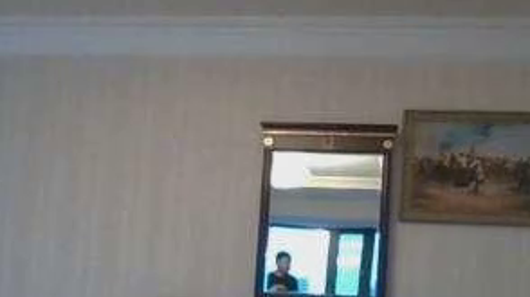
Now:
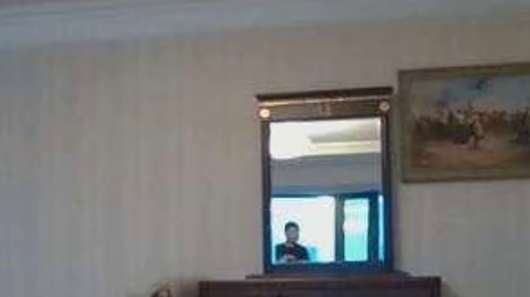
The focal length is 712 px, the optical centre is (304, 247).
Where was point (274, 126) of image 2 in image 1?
[277, 155]
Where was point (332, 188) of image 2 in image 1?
[329, 221]
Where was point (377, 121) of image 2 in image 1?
[379, 158]
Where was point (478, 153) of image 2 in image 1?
[477, 198]
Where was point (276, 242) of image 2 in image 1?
[269, 270]
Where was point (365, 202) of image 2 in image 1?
[360, 238]
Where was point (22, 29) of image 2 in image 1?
[34, 39]
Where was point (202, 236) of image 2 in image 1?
[195, 259]
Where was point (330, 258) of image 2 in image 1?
[321, 291]
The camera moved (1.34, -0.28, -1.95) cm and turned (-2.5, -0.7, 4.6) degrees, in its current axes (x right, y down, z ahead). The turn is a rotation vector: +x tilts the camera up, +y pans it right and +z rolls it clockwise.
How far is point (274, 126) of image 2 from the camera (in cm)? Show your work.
In image 1: (277, 155)
Lens distortion: small
Without the rotation = (277, 155) rotated by (2.5, 0.7, -4.6) degrees = (277, 125)
Disparity in x = 277 - 274 = 3 px, too small to triangulate
Depth by eye ≈ 383.2 cm
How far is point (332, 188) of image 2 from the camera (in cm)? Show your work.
In image 1: (329, 221)
Lens distortion: small
Without the rotation = (329, 221) rotated by (2.5, 0.7, -4.6) degrees = (334, 188)
Disparity in x = 334 - 332 = 2 px, too small to triangulate
Depth by eye ≈ 378.5 cm
